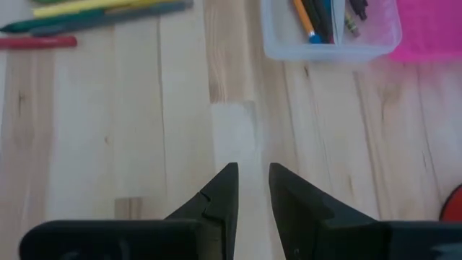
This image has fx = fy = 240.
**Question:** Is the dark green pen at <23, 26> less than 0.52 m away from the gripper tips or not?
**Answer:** yep

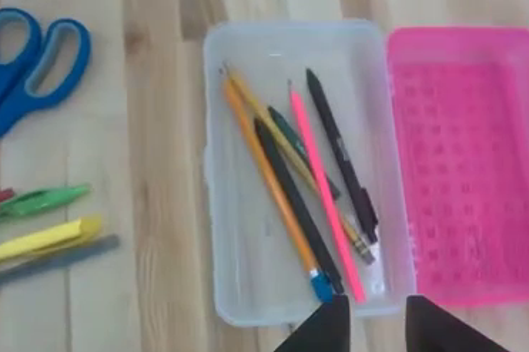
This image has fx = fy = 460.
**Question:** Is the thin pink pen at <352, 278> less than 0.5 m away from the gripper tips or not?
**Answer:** yep

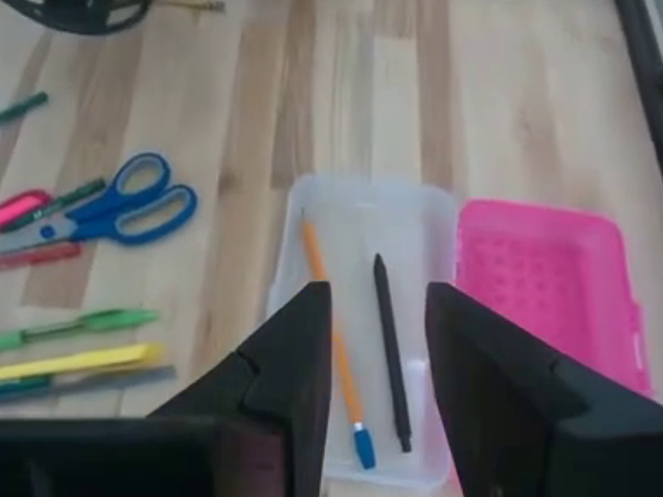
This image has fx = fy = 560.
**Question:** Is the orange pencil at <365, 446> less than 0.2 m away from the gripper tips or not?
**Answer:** nope

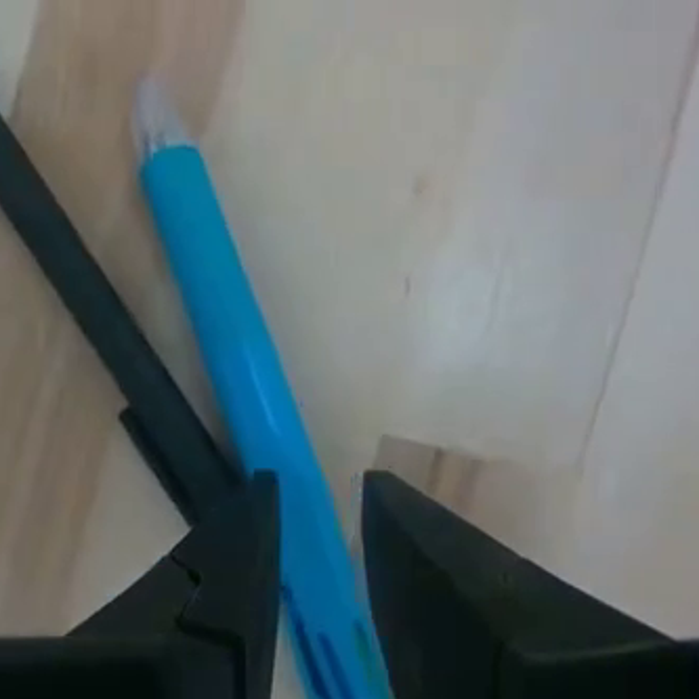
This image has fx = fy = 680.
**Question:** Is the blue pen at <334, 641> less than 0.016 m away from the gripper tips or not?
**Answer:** nope

